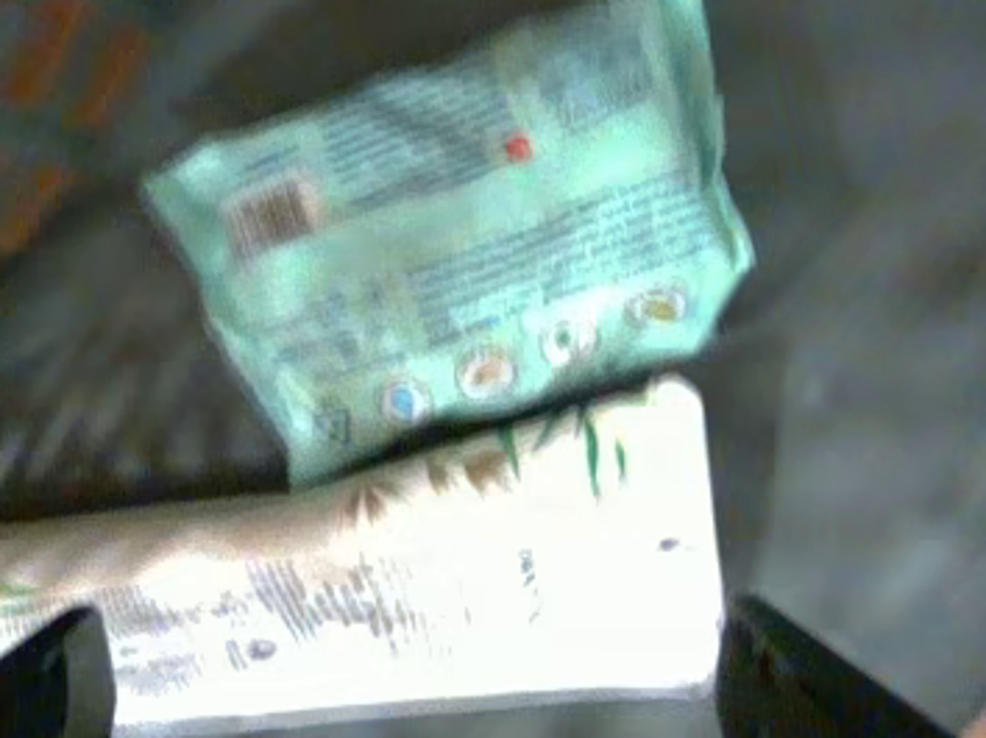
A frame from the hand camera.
Which appears later when sweeping across the photo from right to left, the pale green printed pouch or the barcode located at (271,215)?
the barcode

Poking the barcode so it moves toward the image's vertical centre line: left or right side?
left

